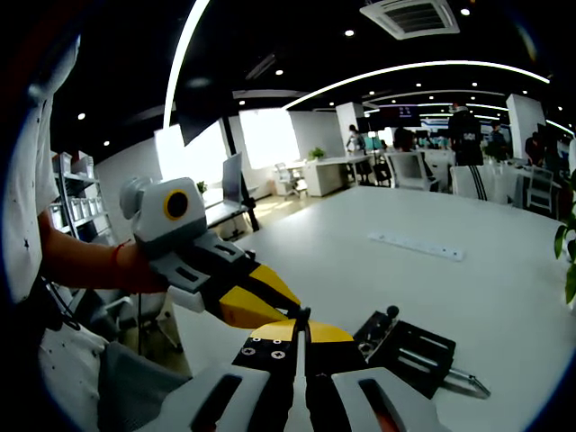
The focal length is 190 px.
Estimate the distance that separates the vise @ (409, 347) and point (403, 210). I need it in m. 0.64
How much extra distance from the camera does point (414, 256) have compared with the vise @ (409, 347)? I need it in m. 0.23
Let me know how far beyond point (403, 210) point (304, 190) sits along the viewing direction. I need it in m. 3.90
